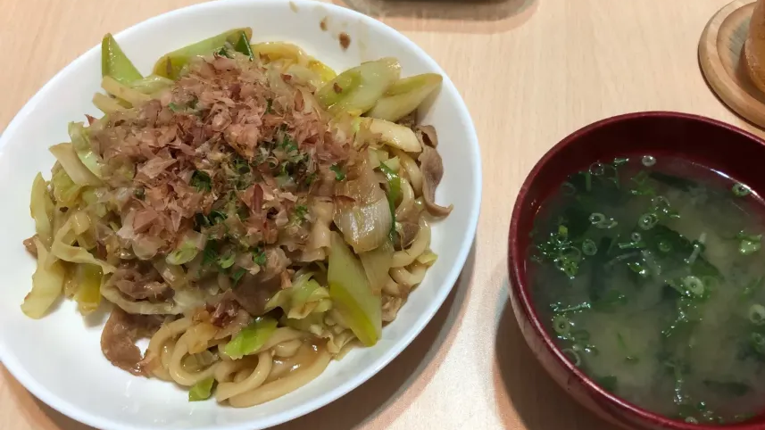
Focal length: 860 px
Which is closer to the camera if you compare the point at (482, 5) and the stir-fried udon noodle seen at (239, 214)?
the stir-fried udon noodle seen at (239, 214)
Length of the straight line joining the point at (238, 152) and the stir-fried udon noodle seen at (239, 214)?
~1 inch
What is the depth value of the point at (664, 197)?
~15 inches
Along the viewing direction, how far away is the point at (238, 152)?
~15 inches
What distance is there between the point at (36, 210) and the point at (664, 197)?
~12 inches
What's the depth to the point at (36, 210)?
~16 inches
